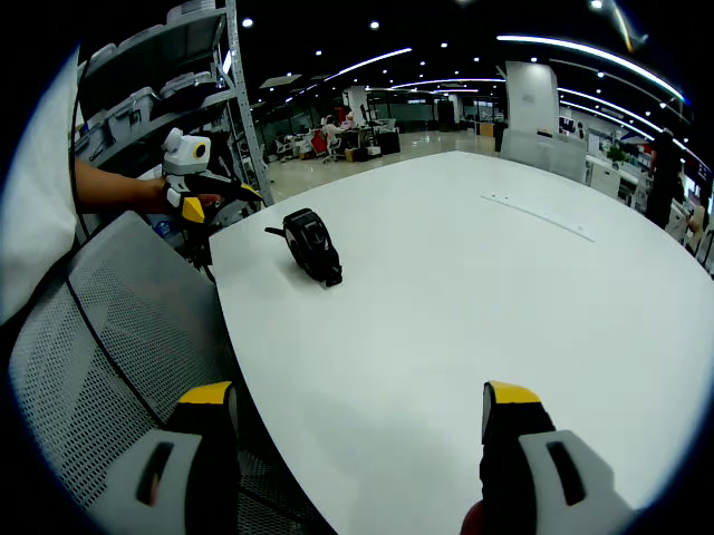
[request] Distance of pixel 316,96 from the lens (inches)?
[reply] 188.1
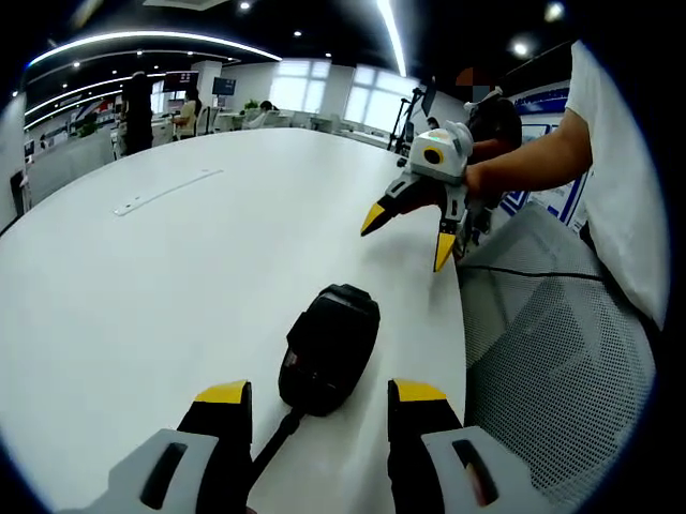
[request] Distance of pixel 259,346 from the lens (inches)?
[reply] 7.3
